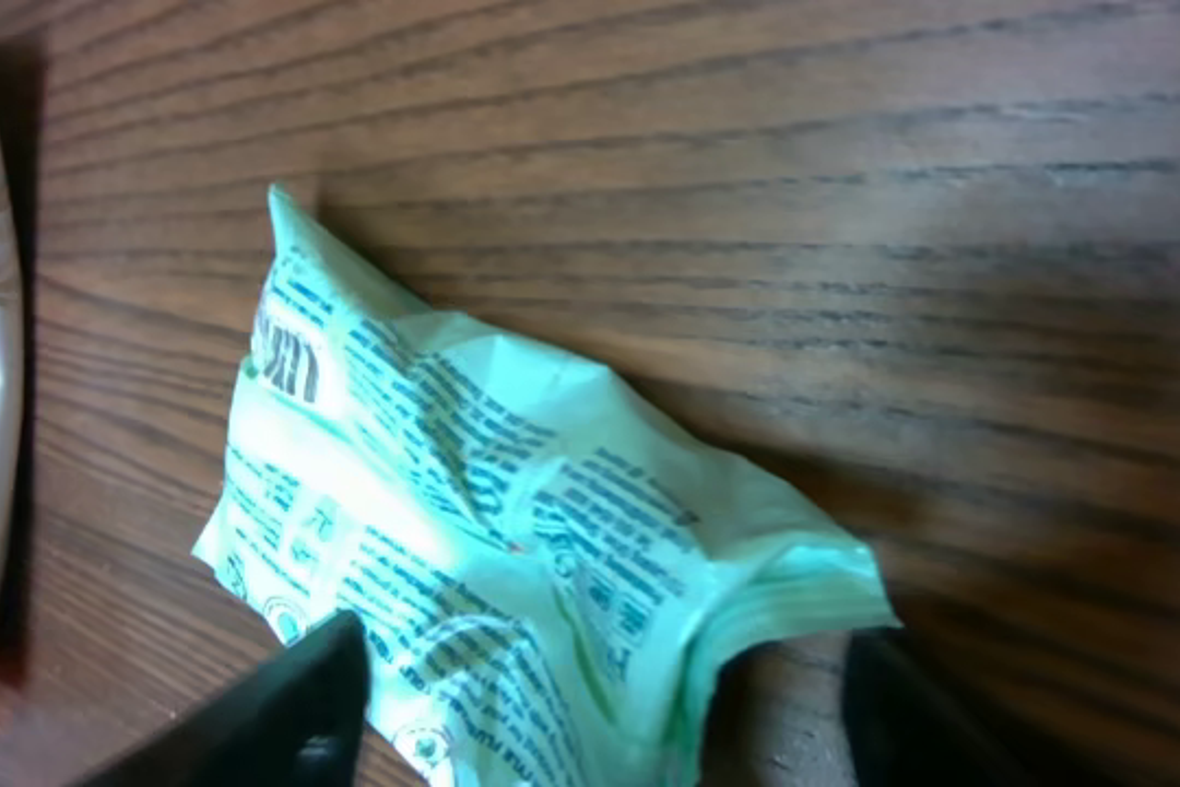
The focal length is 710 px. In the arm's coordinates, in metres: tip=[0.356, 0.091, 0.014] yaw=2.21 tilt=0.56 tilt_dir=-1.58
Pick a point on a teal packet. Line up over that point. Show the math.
Teal packet: at (567, 554)
Going straight down, the gripper lands at: (602, 648)
Offset right in the picture: about -0.006 m
Offset up in the picture: about 0.012 m
Picture right, in the arm's axes = (cos(yaw), sin(yaw)) = (cos(2.21), sin(2.21)) = (-0.597, 0.803)
Picture up, in the arm's axes = (-sin(yaw), cos(yaw)) = (-0.803, -0.597)
Move = offset right * picture right + offset up * picture up = -0.006 * (-0.597, 0.803) + 0.012 * (-0.803, -0.597) = (-0.006, -0.012) m
Goal = tip + move = (0.356, 0.091) + (-0.006, -0.012) = (0.350, 0.079) m
Length of the move = sqrt((-0.006)^2 + (-0.012)^2) = 0.013 m
Lined up to begin with (within 0.02 m)? 0.013 < 0.02, so yes
